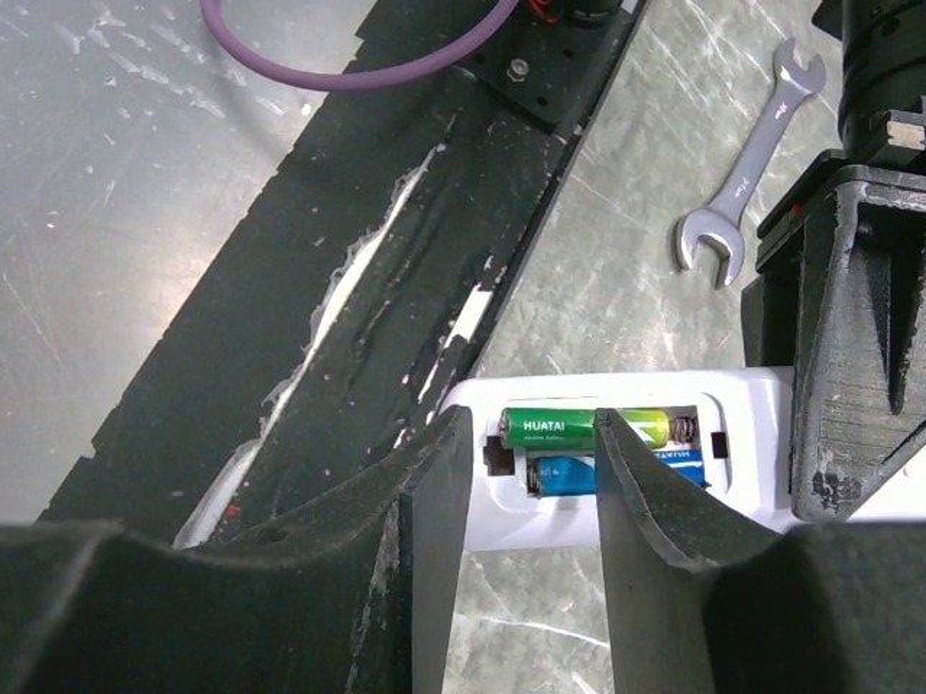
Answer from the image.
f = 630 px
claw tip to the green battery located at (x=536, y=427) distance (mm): 6
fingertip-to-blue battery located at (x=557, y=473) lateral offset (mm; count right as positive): 7
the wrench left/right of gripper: right
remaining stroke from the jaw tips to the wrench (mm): 221
